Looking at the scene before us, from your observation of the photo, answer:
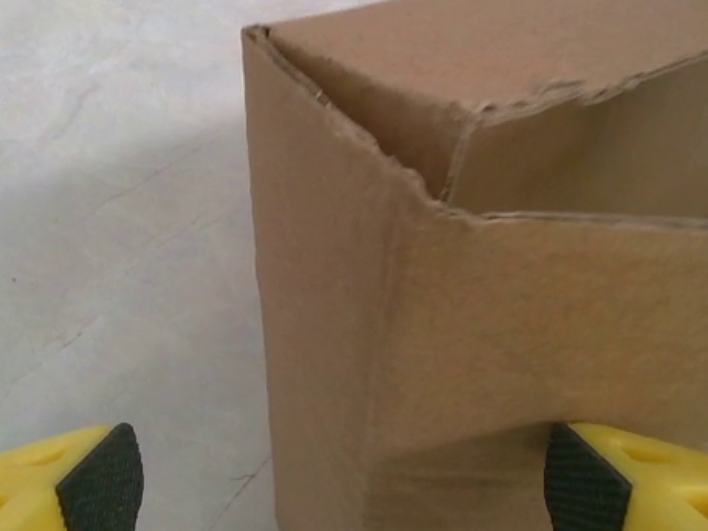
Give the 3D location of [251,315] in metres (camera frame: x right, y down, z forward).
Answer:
(-0.040, 0.019, 0.238)

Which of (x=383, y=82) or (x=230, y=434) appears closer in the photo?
(x=383, y=82)

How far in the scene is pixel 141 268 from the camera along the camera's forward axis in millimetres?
238

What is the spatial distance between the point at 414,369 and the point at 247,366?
151mm

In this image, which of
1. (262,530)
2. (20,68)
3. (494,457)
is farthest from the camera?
(20,68)

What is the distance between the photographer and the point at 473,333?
80 mm

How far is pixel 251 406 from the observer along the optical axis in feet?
0.712

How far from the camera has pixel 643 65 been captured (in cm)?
9.2

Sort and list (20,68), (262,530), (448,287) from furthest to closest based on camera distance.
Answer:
(20,68), (262,530), (448,287)

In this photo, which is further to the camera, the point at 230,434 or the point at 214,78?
the point at 214,78

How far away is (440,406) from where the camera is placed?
0.290ft

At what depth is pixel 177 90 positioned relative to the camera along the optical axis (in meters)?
0.298

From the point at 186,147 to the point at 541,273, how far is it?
233mm

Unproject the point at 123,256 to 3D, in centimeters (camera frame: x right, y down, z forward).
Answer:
(-9.2, -0.4, 23.9)

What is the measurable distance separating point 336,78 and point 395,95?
0.012 m

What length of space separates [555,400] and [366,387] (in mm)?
28

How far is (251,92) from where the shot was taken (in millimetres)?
102

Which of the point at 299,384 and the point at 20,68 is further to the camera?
the point at 20,68

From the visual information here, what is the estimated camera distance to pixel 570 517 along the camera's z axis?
0.289ft

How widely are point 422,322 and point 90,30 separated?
0.996ft

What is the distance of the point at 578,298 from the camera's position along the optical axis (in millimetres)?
79

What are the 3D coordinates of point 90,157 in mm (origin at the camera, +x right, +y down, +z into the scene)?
(-117, -48, 263)

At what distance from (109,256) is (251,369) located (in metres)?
0.073
